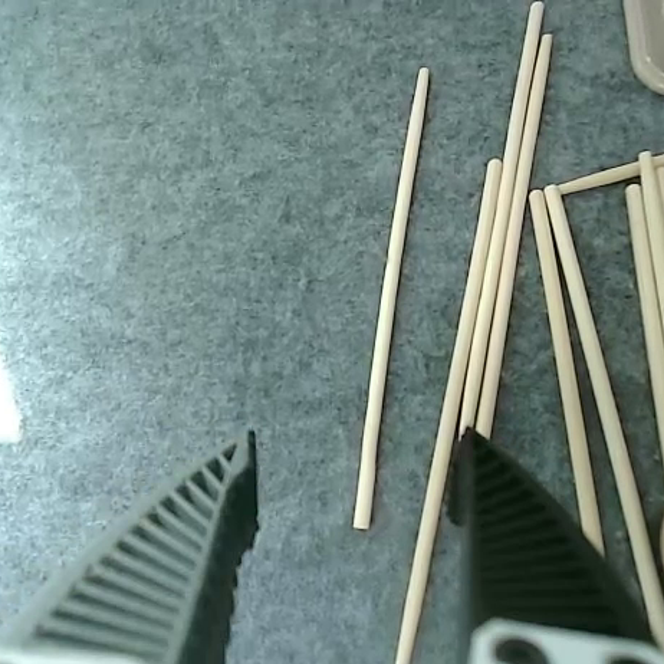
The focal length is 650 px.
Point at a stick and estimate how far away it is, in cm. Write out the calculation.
Position in the image: (416, 125)
Endpoints: (359, 528), (420, 69)
Size in pixels = √((420 − 359)² + (528 − 69)²) = 463 px
Real size ≈ 19.3 cm
Distance from the camera = focal length × real size / size in pixels = 650 × 19.3 / 463 = 27.1 cm
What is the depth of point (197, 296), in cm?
27.2
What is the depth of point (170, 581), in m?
0.090
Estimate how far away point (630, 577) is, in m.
0.217
